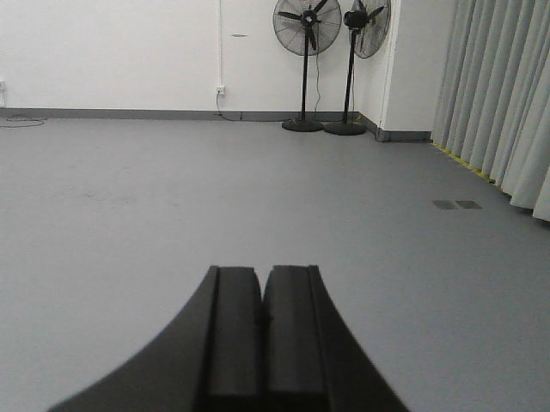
In the depth comparison of the spot at (406, 106) and the spot at (344, 94), the closer one is the spot at (406, 106).
In camera coordinates, the spot at (528, 293) has a depth of 5.5 feet.
The distance from the spot at (512, 122) to the spot at (84, 28) is 11.7 feet.
The straight-line distance between the spot at (528, 293) and the spot at (344, 94) is 9.4 feet.
The distance between the lens and the spot at (542, 274) is 5.9 feet.
Between the spot at (253, 205) and the spot at (406, 106), the distance is 6.2 feet.
Comparing the spot at (253, 205) and the spot at (84, 28), the smaller distance from the camera belongs to the spot at (253, 205).
In camera coordinates, the spot at (512, 122) has a depth of 8.3 feet.
